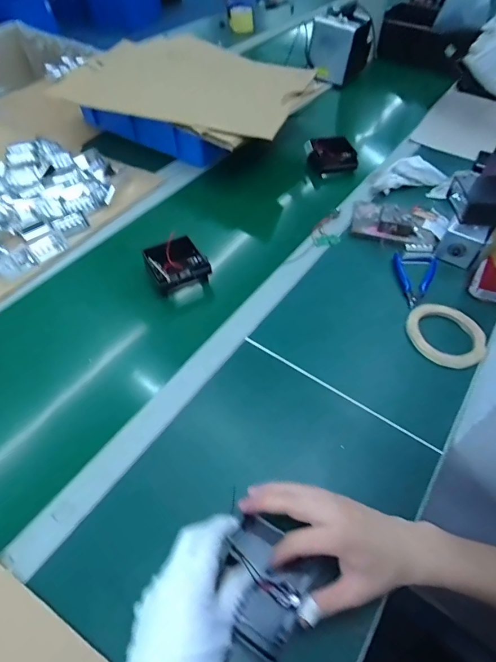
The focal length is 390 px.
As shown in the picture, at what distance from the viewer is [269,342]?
59.0 cm

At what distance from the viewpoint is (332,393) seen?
53.9cm

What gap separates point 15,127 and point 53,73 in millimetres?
394

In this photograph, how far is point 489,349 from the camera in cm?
55.6

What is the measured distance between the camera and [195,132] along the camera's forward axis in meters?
0.761

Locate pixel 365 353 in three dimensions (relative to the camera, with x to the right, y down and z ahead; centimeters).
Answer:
(17.8, 3.5, 59.2)

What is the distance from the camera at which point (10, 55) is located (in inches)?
61.18

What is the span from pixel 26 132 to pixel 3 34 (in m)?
1.002

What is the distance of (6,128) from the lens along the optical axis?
907 millimetres

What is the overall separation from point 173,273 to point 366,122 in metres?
1.435

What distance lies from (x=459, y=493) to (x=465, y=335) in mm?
225

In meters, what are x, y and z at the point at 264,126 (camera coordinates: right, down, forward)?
(0.036, -0.459, 0.874)

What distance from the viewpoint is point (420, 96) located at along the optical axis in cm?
132.1

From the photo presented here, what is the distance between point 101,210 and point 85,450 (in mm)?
628

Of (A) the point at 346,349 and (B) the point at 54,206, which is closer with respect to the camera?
(A) the point at 346,349

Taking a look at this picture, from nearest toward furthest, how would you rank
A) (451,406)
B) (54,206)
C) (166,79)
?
(451,406) → (54,206) → (166,79)

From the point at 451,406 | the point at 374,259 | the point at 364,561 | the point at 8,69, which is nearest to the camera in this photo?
the point at 364,561

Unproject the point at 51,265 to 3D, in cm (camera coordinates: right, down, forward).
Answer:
(-33.6, -11.1, 66.7)

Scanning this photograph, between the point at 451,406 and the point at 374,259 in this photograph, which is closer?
the point at 451,406

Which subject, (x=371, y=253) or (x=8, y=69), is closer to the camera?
(x=371, y=253)

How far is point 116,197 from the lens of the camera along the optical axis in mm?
774

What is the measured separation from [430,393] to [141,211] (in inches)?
22.89

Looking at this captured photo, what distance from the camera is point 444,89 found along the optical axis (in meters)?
1.206
